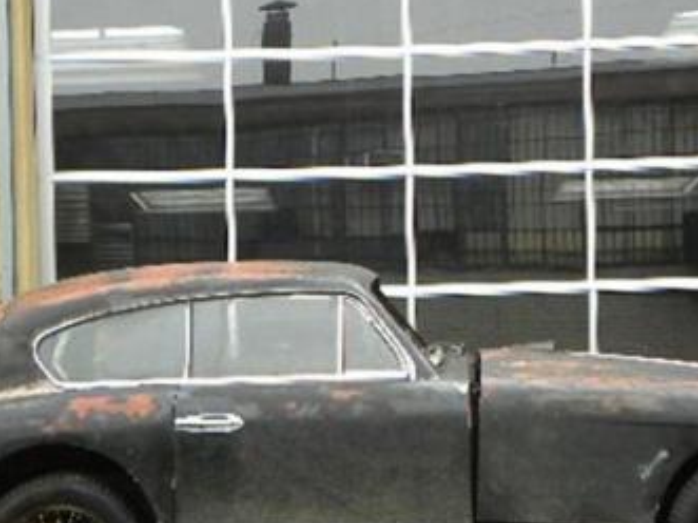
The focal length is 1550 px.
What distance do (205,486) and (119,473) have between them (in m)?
0.40

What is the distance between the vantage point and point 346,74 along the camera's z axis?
31.8 feet

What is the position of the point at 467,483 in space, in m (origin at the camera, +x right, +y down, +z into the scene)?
(0.50, 0.94, 6.53)

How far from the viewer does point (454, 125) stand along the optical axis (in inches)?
380

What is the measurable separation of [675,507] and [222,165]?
4.14 metres

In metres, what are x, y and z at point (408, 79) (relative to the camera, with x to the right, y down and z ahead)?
(0.37, -1.13, 9.67)

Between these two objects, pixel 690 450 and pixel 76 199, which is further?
pixel 76 199

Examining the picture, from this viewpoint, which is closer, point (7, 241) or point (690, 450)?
point (690, 450)

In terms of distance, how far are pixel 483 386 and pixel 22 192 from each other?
3.95m

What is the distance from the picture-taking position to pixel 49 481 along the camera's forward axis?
6614 millimetres

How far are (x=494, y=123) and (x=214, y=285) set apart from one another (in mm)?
3224

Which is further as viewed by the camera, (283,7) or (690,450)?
(283,7)

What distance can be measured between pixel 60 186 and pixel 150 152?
0.61 m

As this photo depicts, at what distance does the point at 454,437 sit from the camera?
6523 millimetres

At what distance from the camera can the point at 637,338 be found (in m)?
9.49

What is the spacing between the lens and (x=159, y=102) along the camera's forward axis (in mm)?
9723

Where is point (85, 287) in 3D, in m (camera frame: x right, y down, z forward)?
(-1.22, 0.12, 7.15)

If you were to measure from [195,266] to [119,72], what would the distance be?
113 inches

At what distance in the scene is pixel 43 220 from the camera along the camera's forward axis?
961 cm

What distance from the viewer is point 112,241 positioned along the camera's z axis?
9651 mm

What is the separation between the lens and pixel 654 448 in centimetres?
650
